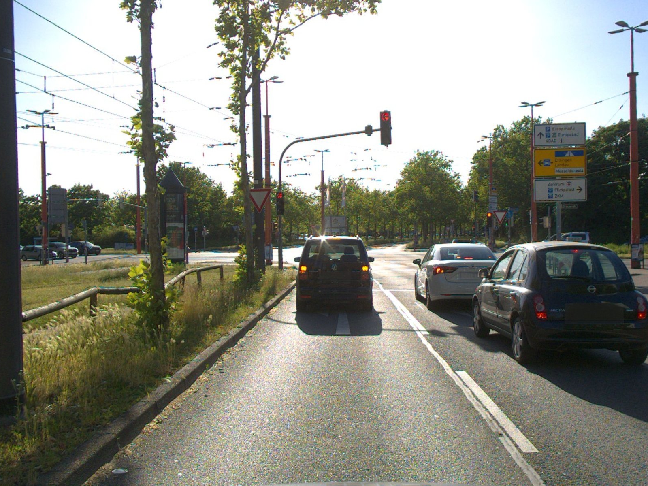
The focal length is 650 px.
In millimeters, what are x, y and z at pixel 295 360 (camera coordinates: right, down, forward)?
(-371, 1439, 8462)

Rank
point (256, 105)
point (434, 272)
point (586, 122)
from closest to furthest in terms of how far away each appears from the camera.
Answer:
point (434, 272) < point (256, 105) < point (586, 122)

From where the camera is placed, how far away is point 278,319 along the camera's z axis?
1293 centimetres

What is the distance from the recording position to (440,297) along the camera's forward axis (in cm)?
1445

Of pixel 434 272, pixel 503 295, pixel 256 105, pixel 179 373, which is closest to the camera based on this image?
pixel 179 373

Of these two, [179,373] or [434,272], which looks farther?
[434,272]

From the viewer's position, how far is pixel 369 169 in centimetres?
3696

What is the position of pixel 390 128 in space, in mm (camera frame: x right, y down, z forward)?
(2339, -3853, 22955)

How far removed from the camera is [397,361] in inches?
335

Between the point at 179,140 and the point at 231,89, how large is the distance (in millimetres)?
8783

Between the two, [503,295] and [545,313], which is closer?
[545,313]

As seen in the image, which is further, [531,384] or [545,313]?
[545,313]

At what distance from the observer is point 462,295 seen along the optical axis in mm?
14125

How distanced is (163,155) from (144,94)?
0.90 m

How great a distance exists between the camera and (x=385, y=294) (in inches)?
749

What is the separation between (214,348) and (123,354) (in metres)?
1.66

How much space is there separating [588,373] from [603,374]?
167mm

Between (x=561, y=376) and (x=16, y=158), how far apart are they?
19.5 ft

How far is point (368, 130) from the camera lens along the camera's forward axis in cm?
2313

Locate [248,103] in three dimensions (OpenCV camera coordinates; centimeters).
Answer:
(-213, -378, 1865)

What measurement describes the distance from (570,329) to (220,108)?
15.5m

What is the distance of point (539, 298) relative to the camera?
812 cm

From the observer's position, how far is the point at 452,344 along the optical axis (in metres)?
9.80
